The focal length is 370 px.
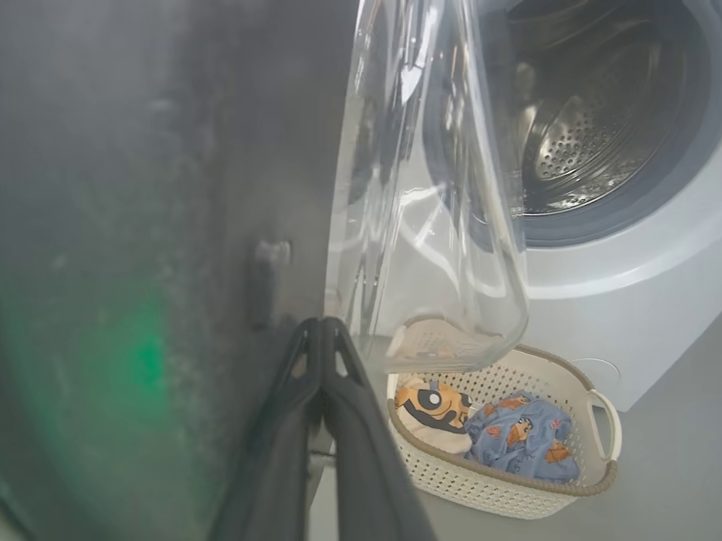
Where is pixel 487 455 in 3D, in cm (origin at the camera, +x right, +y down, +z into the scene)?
(17.4, 25.9, 54.5)

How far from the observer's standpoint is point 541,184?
515 millimetres

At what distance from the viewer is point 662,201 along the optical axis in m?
0.468

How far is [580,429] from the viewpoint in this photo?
1.771 feet

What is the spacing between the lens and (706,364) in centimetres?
82.2

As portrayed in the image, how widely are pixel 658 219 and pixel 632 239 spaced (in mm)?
37

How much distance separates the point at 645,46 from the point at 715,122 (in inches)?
4.38

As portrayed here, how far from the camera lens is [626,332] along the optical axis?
22.49 inches

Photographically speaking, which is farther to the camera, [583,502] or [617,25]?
[583,502]

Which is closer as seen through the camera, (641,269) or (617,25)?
(617,25)

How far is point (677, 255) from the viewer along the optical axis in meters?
0.493

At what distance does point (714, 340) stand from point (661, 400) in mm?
299

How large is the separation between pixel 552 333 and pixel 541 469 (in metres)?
0.194

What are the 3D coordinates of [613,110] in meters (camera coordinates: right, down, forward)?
(0.289, -0.185, 0.445)

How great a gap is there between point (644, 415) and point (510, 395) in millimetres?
269

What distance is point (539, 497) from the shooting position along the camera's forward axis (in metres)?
0.456

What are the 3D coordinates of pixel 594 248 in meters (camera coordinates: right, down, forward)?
(0.309, -0.030, 0.524)

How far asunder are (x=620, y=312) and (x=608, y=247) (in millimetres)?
102

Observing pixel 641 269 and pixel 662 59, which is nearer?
pixel 662 59

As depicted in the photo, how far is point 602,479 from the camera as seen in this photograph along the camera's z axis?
0.449 meters

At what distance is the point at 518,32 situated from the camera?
1.345 ft
